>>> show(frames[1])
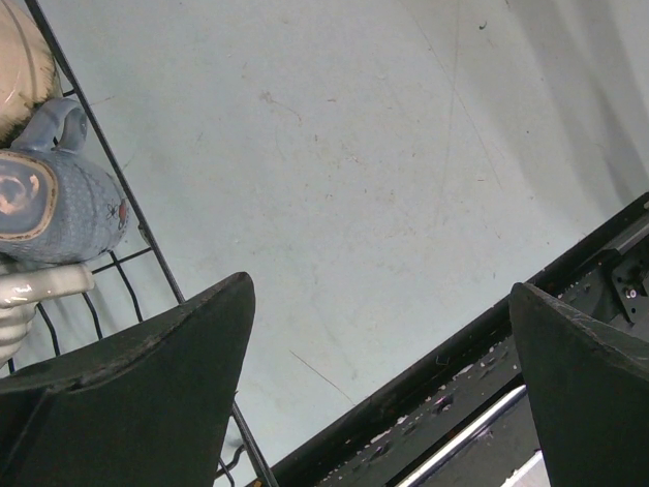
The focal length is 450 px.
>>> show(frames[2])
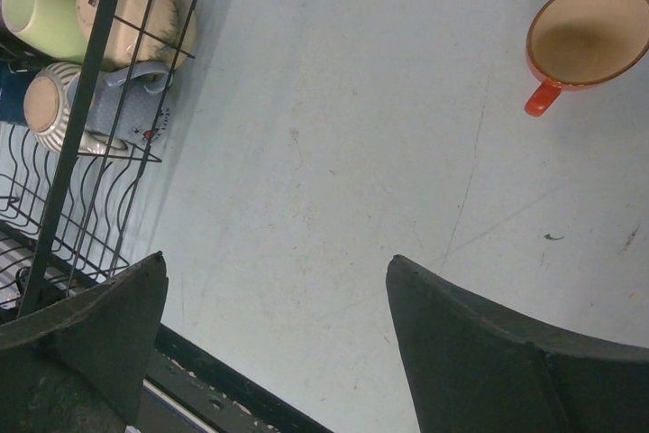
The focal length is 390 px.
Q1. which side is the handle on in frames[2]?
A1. right

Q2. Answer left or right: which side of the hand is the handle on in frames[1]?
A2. left

